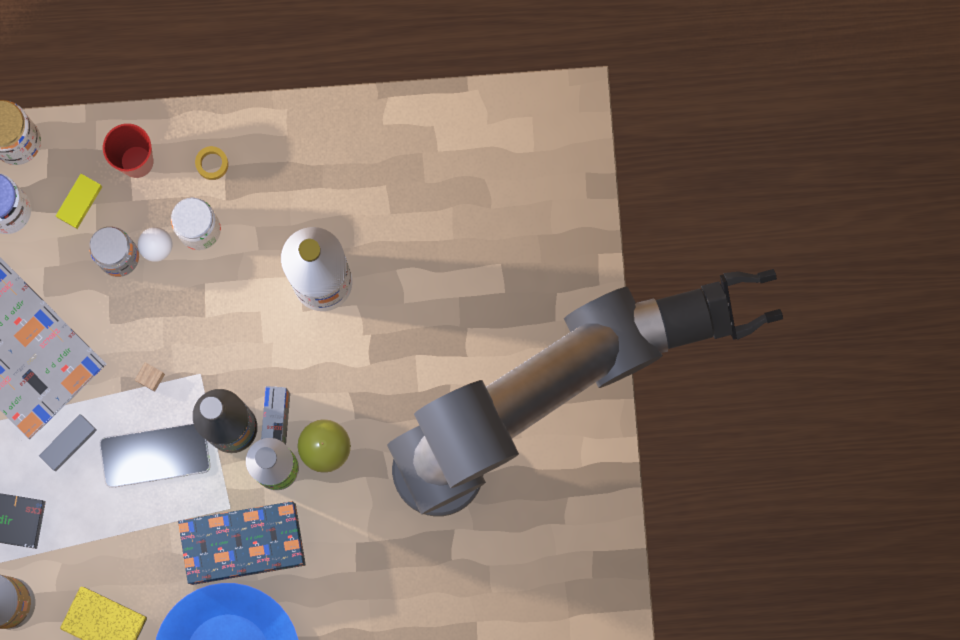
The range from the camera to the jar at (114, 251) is 3.9 meters.
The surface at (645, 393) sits 4.7 meters from the camera.
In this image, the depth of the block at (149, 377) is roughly 3.9 meters.
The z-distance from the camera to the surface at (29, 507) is 3.9 meters.
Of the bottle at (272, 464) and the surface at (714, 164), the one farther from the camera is the surface at (714, 164).
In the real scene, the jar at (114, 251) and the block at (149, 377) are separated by 0.2 meters, point to point.
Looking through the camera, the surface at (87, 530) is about 3.9 meters away.
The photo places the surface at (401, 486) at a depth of 3.9 meters.
